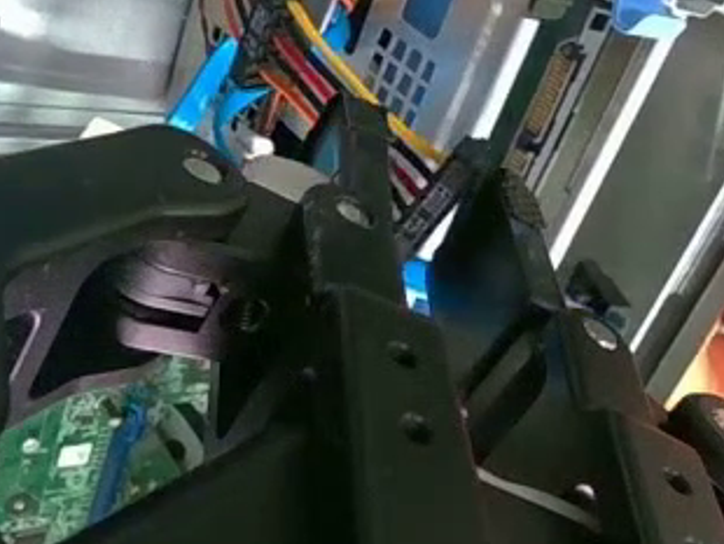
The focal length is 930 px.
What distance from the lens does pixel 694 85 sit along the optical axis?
26.1cm

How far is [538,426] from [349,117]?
0.06 m

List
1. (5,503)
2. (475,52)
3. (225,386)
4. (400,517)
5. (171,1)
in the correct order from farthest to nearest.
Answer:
1. (5,503)
2. (171,1)
3. (475,52)
4. (225,386)
5. (400,517)

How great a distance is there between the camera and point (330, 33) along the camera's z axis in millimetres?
230

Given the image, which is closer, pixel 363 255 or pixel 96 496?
pixel 363 255

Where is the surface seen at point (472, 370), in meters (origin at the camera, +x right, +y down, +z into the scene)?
(0.016, 0.014, 0.132)

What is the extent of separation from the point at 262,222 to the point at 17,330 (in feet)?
0.12

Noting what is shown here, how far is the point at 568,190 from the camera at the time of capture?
0.23 metres

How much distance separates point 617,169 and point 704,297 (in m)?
0.05

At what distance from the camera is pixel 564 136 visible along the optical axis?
0.22 m

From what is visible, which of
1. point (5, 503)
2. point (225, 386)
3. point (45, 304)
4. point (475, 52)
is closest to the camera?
point (45, 304)

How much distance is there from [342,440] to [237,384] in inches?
1.46

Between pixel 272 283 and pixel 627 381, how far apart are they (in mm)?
46

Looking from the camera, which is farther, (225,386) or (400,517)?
(225,386)

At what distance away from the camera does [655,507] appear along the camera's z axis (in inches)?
3.44

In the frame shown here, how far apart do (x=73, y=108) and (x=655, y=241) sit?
0.643ft

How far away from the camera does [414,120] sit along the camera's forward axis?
22.8 centimetres

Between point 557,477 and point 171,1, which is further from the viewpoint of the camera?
point 171,1

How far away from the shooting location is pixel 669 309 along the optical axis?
0.27 meters

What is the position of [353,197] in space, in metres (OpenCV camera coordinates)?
(-0.001, -0.010, 0.123)

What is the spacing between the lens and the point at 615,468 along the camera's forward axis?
9.4cm

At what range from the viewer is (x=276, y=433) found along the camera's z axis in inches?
3.35

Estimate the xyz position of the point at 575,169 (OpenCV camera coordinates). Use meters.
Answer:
(0.053, -0.026, 0.229)
